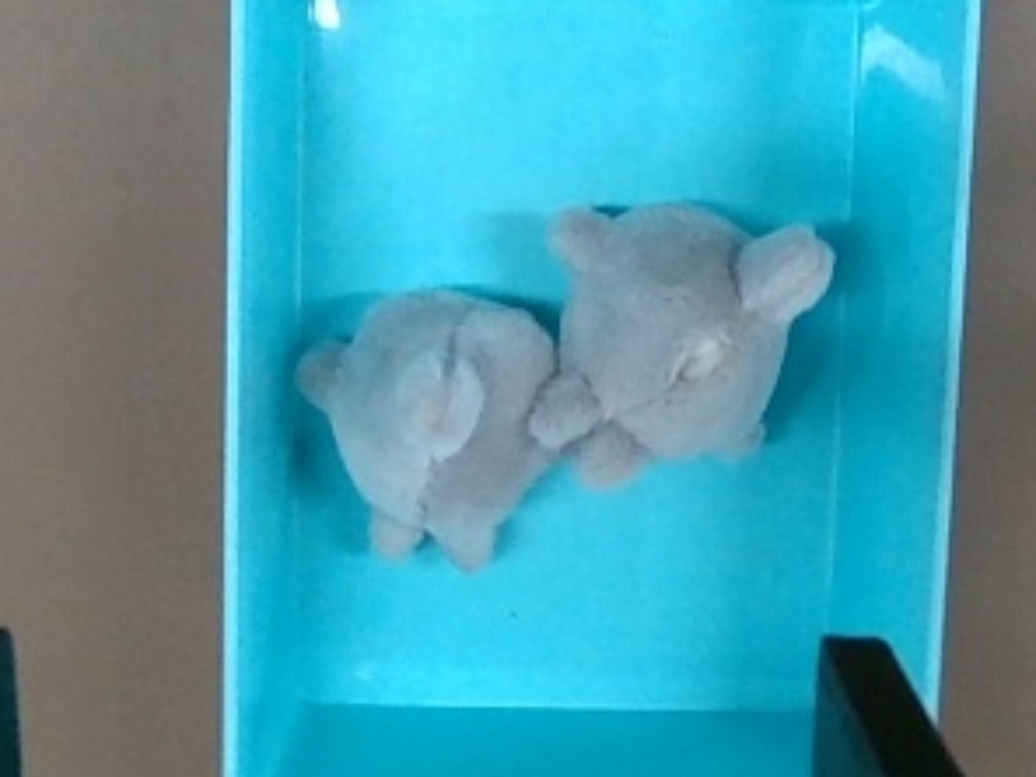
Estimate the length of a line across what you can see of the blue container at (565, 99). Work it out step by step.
Physical size: about 24.5 cm
Edges: (226, 387), (957, 403)
Size in pixels = sqrt((957 - 226)^2 + (403 - 387)^2) = 731 px
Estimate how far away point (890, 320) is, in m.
0.508
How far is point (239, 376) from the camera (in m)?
0.448
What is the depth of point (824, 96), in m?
0.546
